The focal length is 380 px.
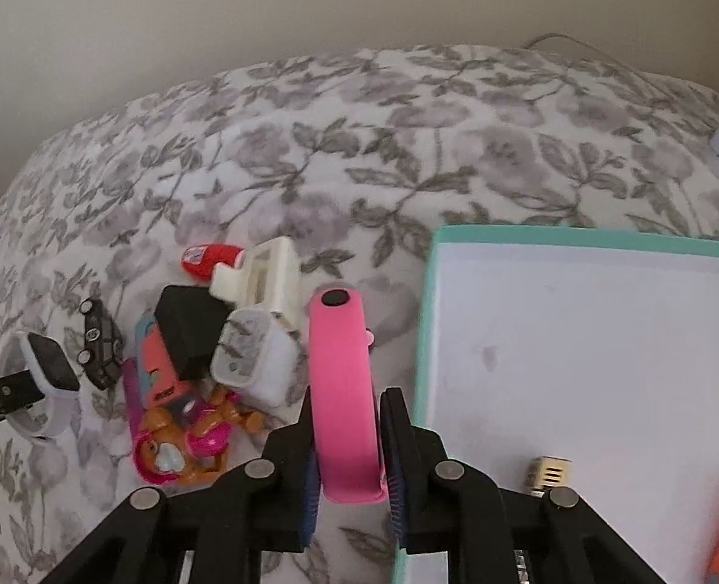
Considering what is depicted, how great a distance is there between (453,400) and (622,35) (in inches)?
18.91

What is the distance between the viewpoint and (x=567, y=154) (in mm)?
250

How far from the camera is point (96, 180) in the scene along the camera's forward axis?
394 mm

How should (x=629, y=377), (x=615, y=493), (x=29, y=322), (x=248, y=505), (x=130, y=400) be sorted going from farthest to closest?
1. (x=29, y=322)
2. (x=130, y=400)
3. (x=629, y=377)
4. (x=615, y=493)
5. (x=248, y=505)

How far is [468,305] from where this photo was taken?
0.680 ft

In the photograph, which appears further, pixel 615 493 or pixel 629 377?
pixel 629 377

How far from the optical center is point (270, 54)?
1.442 feet

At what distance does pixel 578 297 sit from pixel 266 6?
0.488 metres

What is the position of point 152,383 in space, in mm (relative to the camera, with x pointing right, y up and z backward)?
(-129, -57, -206)

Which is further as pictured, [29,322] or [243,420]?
[29,322]

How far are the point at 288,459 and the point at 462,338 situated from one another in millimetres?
140

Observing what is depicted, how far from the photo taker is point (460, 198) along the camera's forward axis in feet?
0.805

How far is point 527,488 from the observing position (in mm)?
153

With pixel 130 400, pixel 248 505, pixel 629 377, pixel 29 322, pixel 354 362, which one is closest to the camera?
pixel 248 505

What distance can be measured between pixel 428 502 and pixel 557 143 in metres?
0.287

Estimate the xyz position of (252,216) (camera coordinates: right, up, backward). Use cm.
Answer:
(-8.2, 5.8, -27.8)

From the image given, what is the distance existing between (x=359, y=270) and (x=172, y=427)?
0.146 metres

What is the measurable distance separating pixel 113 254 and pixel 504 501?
364 mm

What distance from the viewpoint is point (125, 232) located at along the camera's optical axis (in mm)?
314

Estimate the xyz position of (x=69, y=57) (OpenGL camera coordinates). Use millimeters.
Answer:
(-541, 446, -446)

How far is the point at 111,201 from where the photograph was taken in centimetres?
35.3

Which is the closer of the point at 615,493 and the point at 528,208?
the point at 615,493

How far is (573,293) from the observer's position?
0.644 feet
